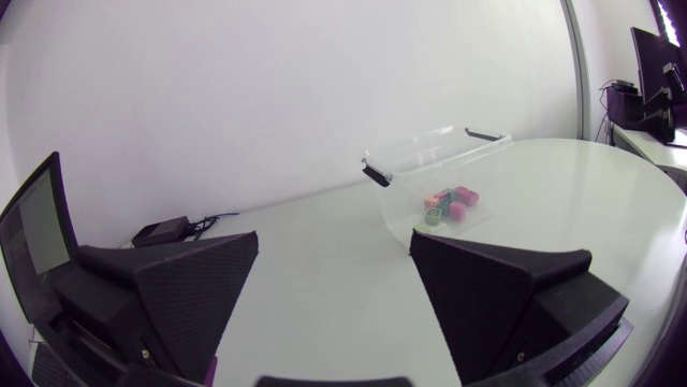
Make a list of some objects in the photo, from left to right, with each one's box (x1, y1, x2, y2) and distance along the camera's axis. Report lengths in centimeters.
clear plastic bin: [362, 126, 513, 247], 36.4 cm
green block: [425, 207, 442, 226], 42.6 cm
pink block: [449, 202, 466, 221], 42.5 cm
pink block: [455, 187, 479, 206], 40.7 cm

